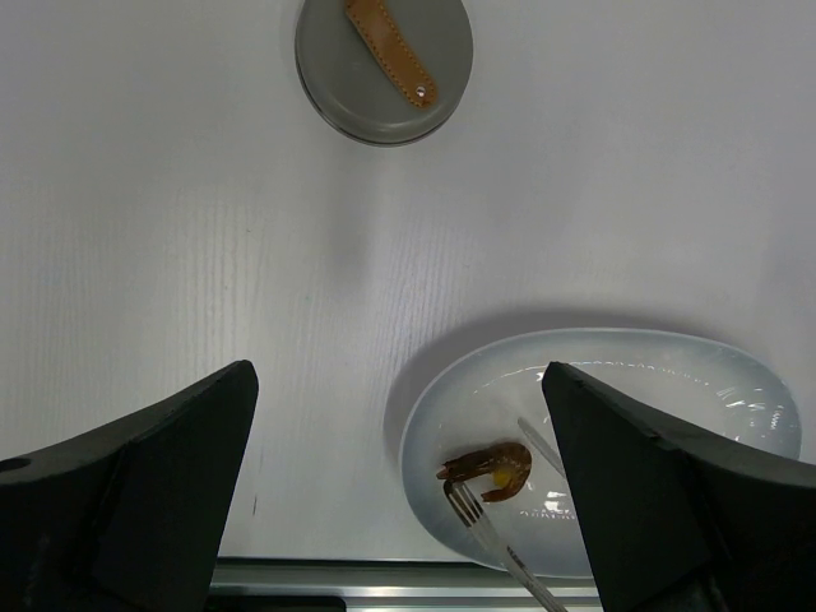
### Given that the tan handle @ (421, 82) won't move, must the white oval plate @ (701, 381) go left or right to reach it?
Left.

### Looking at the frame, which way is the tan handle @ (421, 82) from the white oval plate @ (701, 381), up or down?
Up.

